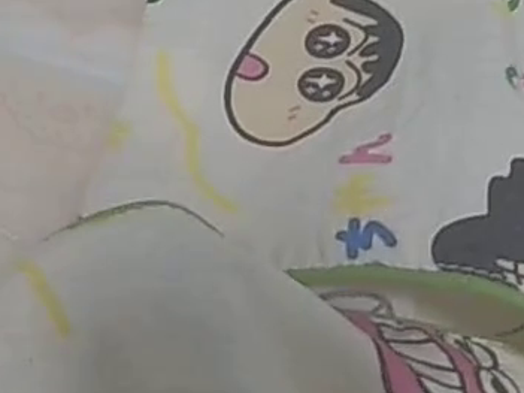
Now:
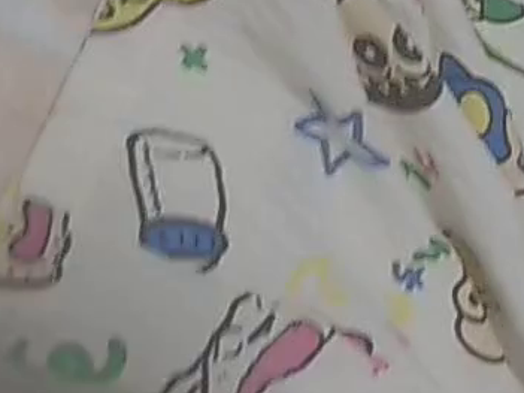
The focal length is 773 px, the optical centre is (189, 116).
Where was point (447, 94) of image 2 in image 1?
out of view
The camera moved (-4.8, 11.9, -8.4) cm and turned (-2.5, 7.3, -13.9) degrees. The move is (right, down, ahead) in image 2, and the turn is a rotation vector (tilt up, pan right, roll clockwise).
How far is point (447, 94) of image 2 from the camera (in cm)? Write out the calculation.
Same point in image 1: out of view, so can't triangulate
Estimated depth ≈ 22.6 cm
